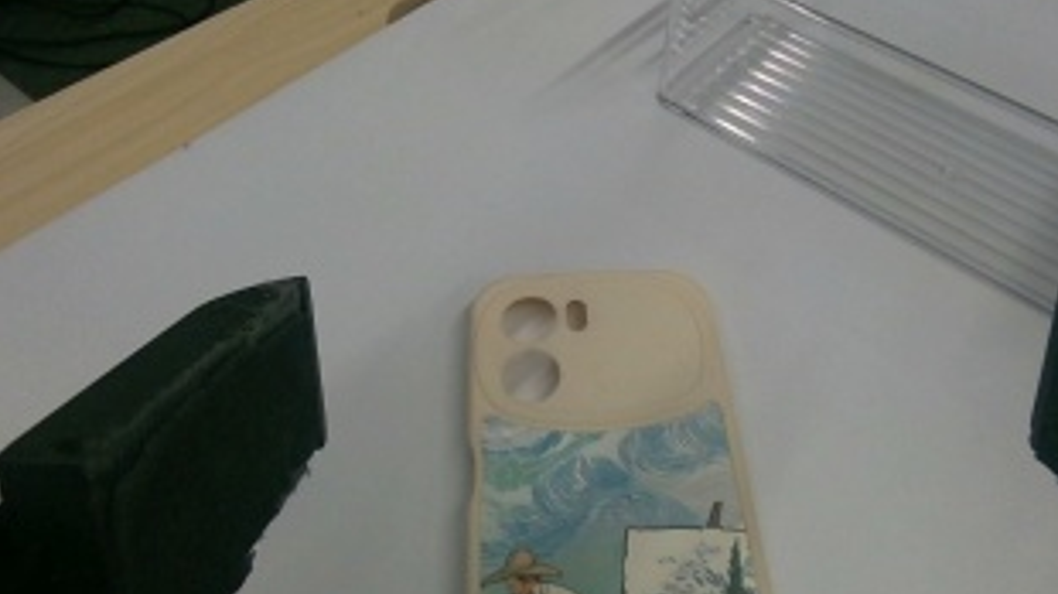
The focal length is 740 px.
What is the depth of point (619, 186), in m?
0.302
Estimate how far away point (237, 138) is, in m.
0.303
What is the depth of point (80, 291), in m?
0.254
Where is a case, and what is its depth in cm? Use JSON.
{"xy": [612, 476], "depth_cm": 21.9}
